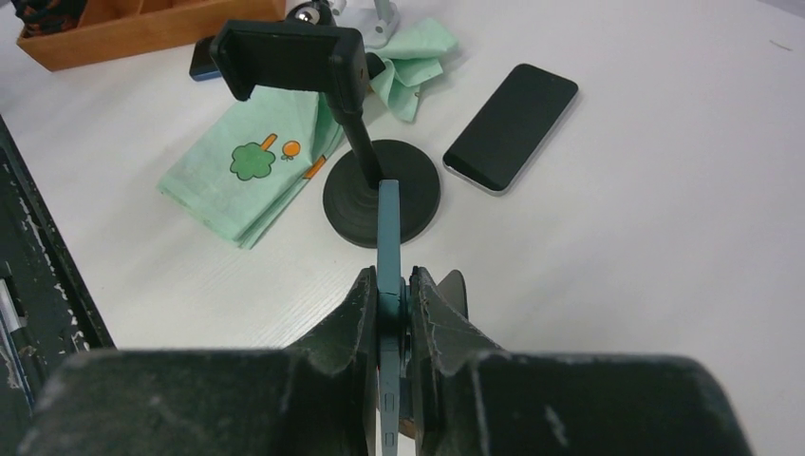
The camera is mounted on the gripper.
Exceeds 7.1 in in width: the black phone near x=511, y=128?
Answer:
nope
What's the depth to the black phone near x=511, y=128, in inches?
Answer:
15.6
